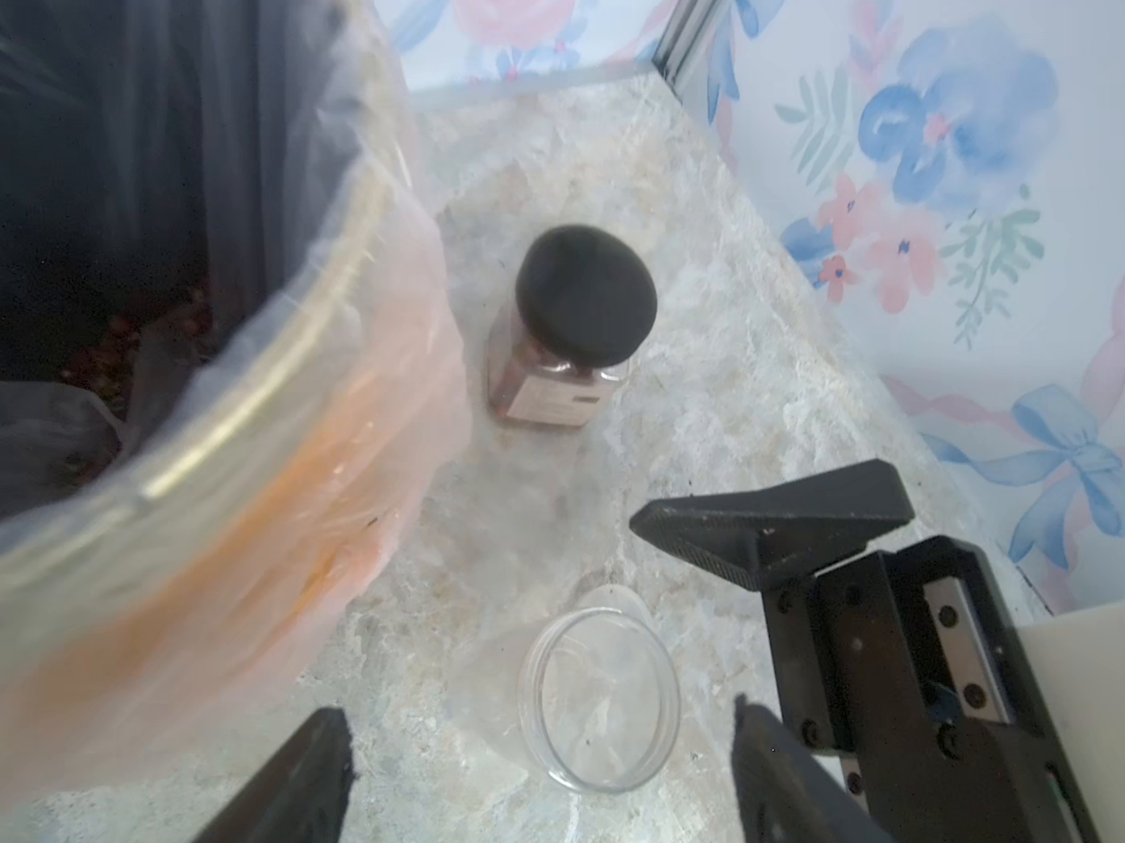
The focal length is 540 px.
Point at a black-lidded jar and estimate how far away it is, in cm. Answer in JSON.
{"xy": [573, 322], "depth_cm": 30.3}
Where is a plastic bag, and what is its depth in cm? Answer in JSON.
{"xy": [89, 631], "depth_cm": 8.8}
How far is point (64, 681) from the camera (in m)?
0.09
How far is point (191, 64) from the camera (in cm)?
17.8
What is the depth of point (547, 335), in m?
0.30
